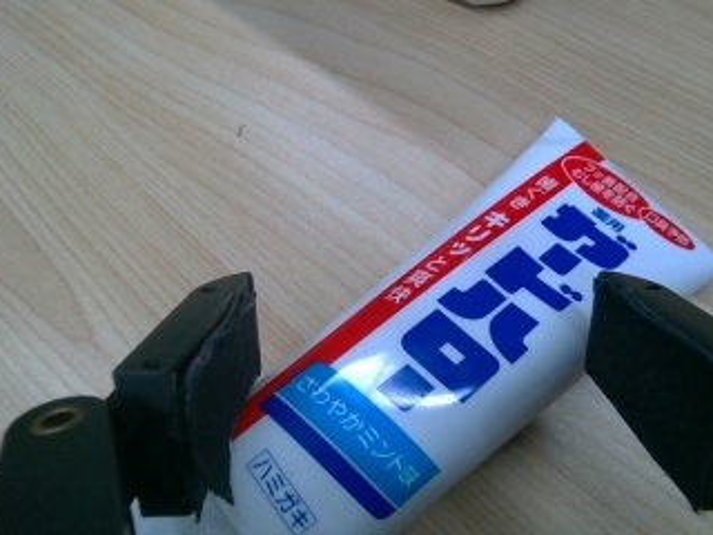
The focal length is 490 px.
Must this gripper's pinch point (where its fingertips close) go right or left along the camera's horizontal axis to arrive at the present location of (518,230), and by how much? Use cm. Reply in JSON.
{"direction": "right", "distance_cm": 2.3}

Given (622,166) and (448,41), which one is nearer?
(622,166)

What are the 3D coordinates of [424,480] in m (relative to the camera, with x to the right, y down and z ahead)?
(0.012, 0.039, 0.087)

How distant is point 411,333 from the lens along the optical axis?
0.313 feet

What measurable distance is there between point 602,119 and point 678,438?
0.115m

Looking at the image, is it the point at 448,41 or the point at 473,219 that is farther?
the point at 448,41

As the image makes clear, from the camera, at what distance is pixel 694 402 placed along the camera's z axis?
64mm

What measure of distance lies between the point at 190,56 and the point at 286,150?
0.055 m

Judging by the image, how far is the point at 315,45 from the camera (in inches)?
6.74

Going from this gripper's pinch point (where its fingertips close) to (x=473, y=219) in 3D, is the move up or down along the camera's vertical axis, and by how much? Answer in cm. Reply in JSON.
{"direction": "up", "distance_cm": 1.8}

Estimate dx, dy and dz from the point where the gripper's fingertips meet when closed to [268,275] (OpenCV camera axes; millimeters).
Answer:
(-40, -4, 28)

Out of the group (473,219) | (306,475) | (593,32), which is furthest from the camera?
(593,32)

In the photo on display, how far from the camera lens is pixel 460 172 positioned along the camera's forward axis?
0.484 feet

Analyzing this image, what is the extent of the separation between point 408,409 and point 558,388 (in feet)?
0.111

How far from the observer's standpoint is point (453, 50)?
0.545ft

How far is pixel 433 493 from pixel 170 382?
0.054 metres

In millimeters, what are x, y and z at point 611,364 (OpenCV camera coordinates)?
(45, 17, 82)

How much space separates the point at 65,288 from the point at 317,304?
0.073 m

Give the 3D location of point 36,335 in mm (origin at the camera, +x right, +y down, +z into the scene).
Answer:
(-88, 19, 138)

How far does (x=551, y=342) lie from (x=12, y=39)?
0.687 feet

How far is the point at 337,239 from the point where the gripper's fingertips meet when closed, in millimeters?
40

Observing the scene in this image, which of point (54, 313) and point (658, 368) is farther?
point (54, 313)

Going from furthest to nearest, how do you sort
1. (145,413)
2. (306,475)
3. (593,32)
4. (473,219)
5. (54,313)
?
(593,32), (54,313), (473,219), (306,475), (145,413)

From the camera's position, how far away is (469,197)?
0.144 metres

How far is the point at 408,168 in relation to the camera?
5.88 inches

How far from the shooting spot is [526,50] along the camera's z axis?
164 mm

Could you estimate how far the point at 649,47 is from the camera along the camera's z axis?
0.161 metres
